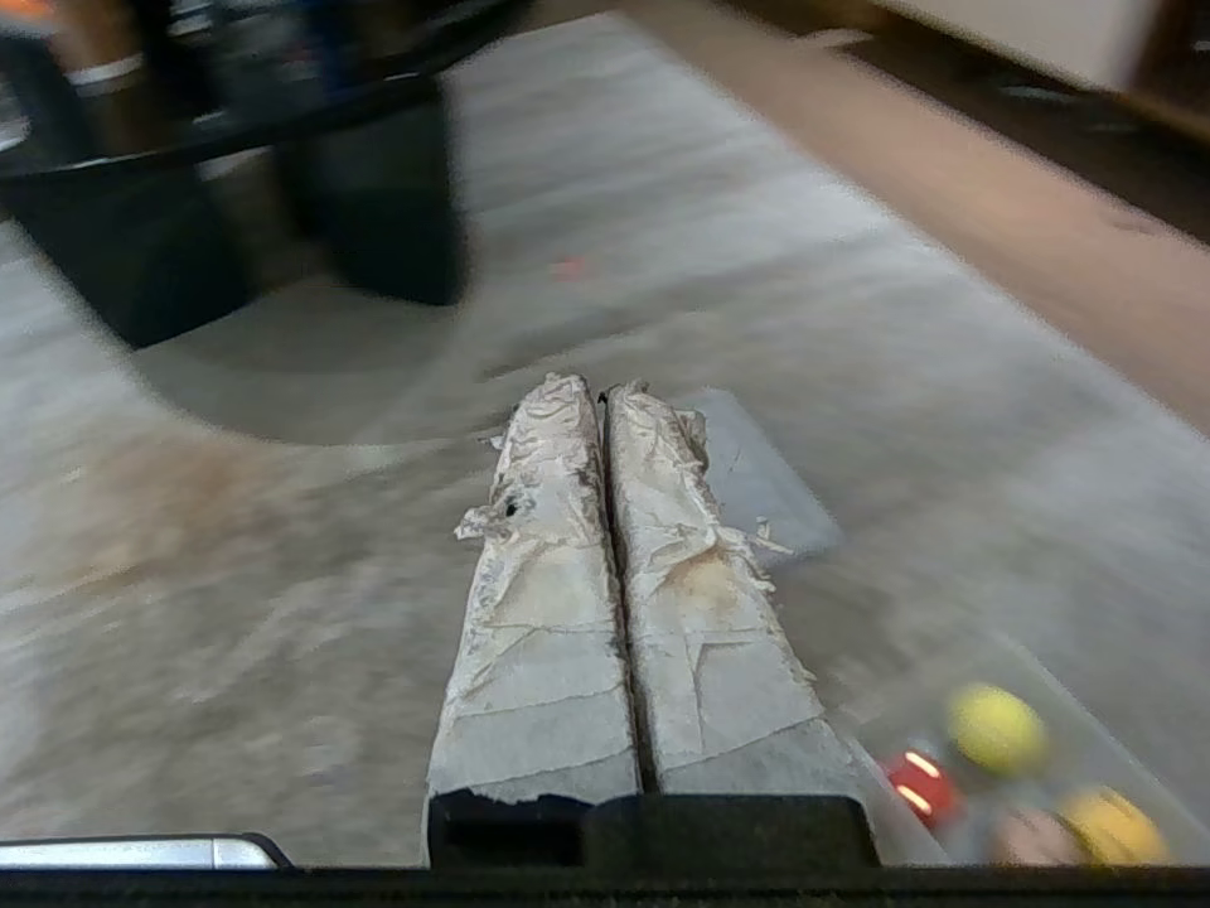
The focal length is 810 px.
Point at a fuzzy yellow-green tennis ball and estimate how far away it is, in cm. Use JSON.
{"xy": [997, 729], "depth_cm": 66.4}
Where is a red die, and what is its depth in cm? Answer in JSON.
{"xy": [919, 779], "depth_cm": 64.6}
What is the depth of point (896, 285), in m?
1.177
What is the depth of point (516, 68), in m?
1.929
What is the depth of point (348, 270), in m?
1.315
